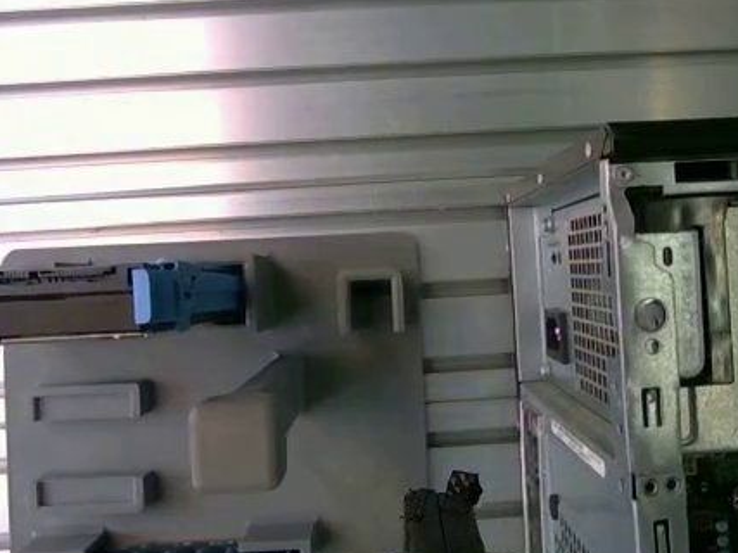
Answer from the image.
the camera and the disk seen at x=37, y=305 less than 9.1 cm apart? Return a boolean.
False
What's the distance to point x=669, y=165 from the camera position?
19.7 cm
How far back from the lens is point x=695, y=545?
34.2 cm
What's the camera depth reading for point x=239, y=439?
22.3 cm
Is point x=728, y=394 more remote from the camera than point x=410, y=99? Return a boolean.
False
